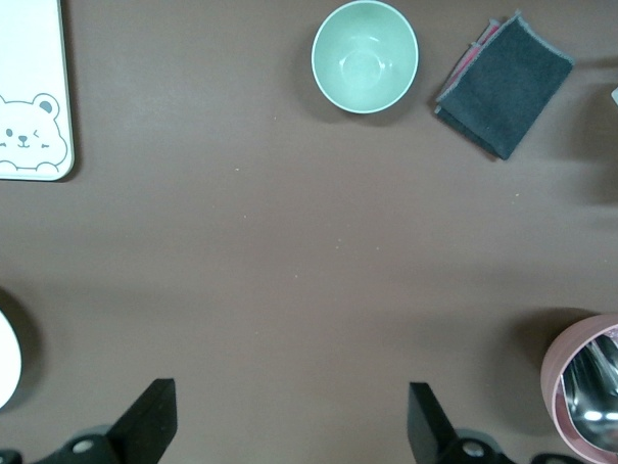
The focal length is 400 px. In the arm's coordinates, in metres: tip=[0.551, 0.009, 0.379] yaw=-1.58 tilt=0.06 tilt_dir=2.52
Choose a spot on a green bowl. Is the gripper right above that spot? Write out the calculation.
Green bowl: pixel (365, 50)
Where the gripper would land: (320, 243)
Gap right in the picture: about 0.059 m
Gap up in the picture: about 0.243 m
Picture right, in the arm's axes = (cos(yaw), sin(yaw)) = (cos(-1.58), sin(-1.58)) = (-0.009, -1.000)
Picture up, in the arm's axes = (-sin(yaw), cos(yaw)) = (1.000, -0.009)
Move = gap right * picture right + gap up * picture up = 0.059 * (-0.009, -1.000) + 0.243 * (1.000, -0.009) = (0.242, -0.061) m
Target = tip + move = (0.551, 0.009) + (0.242, -0.061) = (0.793, -0.052) m
Length of the move = sqrt(0.242^2 + (-0.061)^2) = 0.250 m
Lined up (within 0.02 m)? 0.250 >= 0.02, so no
